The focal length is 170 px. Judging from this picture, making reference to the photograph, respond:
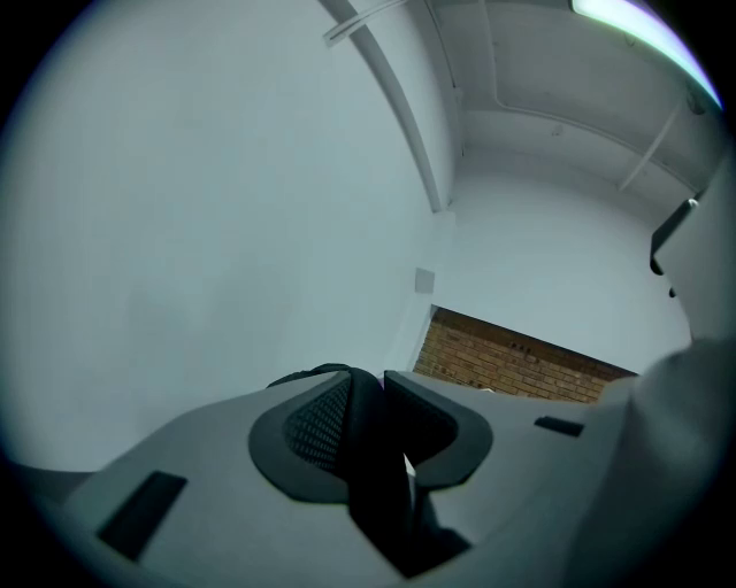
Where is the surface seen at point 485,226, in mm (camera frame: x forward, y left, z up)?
(1204, -964, 507)

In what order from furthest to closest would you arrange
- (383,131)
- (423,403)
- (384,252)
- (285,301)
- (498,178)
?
(498,178) > (384,252) > (383,131) > (285,301) > (423,403)

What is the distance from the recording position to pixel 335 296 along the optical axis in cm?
61.7

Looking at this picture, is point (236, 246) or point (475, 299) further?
point (475, 299)

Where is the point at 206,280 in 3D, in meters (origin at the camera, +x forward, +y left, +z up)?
(0.267, 0.312, 0.016)

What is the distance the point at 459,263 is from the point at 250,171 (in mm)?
1400

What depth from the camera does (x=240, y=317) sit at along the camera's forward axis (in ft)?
1.149

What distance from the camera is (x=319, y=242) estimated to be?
0.484 meters

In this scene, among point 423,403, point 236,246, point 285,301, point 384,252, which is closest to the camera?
point 423,403

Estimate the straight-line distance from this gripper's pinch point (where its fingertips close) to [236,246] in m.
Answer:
0.362

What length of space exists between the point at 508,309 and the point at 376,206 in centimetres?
118.5

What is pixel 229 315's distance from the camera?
0.325m

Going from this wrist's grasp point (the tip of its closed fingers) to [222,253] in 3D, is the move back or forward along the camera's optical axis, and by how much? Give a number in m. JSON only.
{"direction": "forward", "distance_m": 0.171}

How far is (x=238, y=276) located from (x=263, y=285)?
0.221 feet

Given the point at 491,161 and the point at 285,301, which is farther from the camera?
the point at 491,161

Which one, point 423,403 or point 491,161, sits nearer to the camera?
point 423,403

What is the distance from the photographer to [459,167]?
4.443 feet

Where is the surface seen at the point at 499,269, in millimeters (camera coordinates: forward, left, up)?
(1127, -1007, 151)

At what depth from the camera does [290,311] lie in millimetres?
472

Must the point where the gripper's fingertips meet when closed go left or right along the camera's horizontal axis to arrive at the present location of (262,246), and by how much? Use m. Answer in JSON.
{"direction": "left", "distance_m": 0.241}

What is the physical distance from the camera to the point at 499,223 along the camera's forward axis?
1.152 metres

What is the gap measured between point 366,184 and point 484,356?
4.855ft

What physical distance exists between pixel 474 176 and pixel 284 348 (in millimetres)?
1910

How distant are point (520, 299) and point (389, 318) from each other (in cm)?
99.0

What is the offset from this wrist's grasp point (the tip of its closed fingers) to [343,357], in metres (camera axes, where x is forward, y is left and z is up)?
(0.672, 0.119, -0.271)

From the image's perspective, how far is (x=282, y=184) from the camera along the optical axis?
13.17 inches

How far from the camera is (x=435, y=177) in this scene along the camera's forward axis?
0.918m
